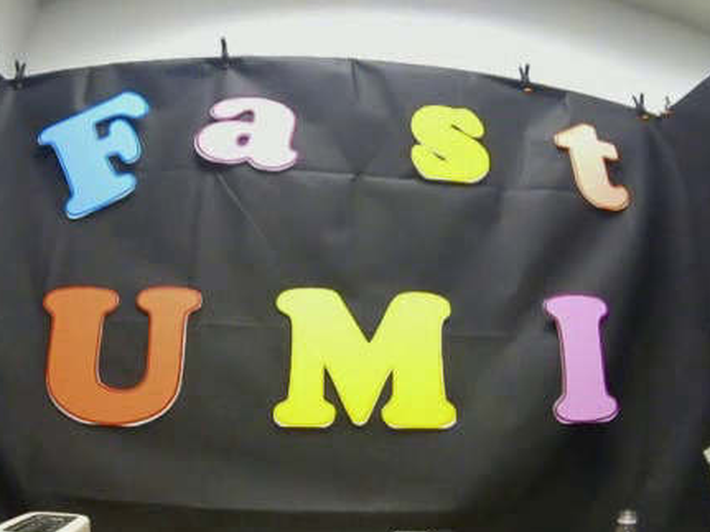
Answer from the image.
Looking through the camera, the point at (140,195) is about 103 centimetres away.
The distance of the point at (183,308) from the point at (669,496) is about 112 centimetres.
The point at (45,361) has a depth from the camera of 85 centimetres.
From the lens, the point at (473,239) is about 110 centimetres away.
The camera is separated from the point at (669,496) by 91 centimetres.
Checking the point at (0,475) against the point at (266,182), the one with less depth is the point at (0,475).
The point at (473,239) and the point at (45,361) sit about 90 centimetres from each other.
